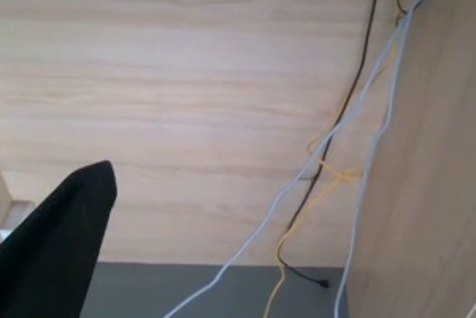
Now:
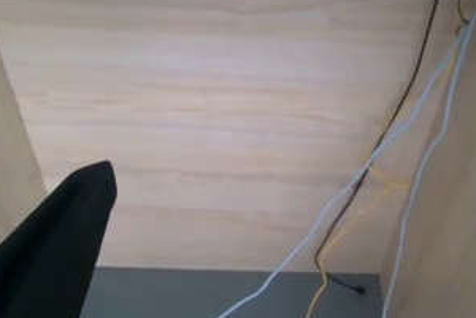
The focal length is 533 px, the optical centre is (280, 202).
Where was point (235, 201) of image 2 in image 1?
[193, 194]
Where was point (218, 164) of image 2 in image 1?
[173, 157]
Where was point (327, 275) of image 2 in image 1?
[288, 269]
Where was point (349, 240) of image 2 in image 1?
[310, 234]
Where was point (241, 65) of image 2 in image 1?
[189, 58]
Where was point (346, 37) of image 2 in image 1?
[290, 28]
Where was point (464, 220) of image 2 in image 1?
[406, 210]
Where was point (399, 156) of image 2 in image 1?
[352, 148]
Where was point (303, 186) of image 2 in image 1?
[260, 179]
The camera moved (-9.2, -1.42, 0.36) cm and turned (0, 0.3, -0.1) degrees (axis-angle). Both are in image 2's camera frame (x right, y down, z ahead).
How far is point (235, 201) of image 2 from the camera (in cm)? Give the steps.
In image 1: (193, 194)
Lens distortion: small
Corrected for the turn = (193, 194) rotated by (0, -0.3, 0.1) degrees = (190, 194)
Parallax in x = 190 − 235 = -45 px
Pixels from centre = 190 − 280 = -90 px
Depth = (focal length × move right − pixels from centre × move ahead) / parallax = (533 × (-9.2) − (-90) × 0.36) / (-45) = (-4903.6 − (-32.4)) / (-45) = -4871.2 / (-45) = 108.2 cm
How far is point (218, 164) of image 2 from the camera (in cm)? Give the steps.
In image 1: (173, 157)
Lens distortion: small
Corrected for the turn = (173, 157) rotated by (0, -0.3, 0.1) degrees = (170, 157)
Parallax in x = 170 − 218 = -48 px
Pixels from centre = 170 − 280 = -110 px
Depth = (focal length × move right − pixels from centre × move ahead) / parallax = (533 × (-9.2) − (-110) × 0.36) / (-48) = (-4903.6 − (-39.6)) / (-48) = -4864 / (-48) = 101.3 cm
